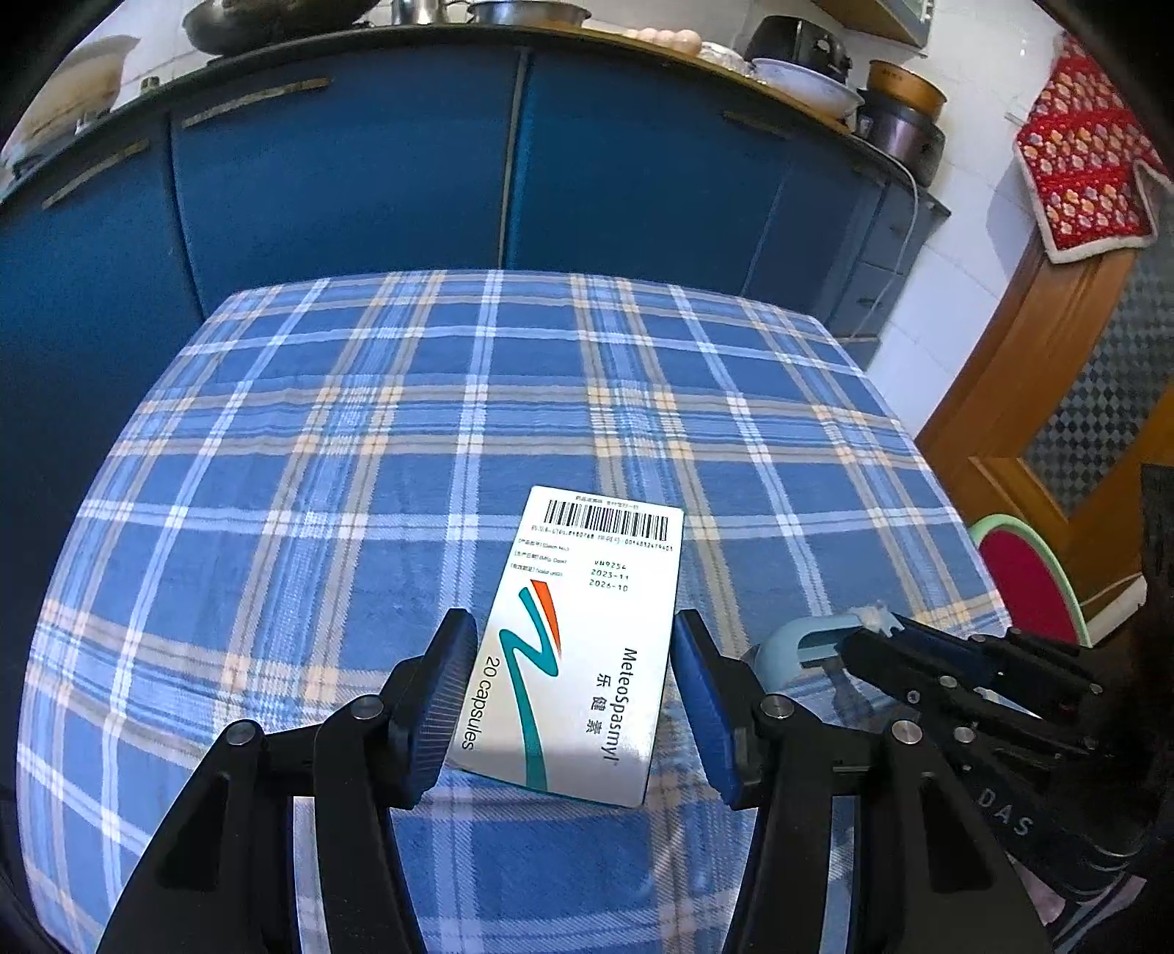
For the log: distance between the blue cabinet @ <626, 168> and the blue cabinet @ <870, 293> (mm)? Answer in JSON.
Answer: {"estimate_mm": 870}
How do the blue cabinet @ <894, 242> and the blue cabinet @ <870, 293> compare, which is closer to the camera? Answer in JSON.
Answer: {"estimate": "blue cabinet @ <894, 242>"}
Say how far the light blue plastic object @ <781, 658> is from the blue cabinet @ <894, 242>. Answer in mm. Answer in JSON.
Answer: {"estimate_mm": 1224}
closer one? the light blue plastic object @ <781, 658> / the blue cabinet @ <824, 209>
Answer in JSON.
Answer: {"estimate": "light blue plastic object"}
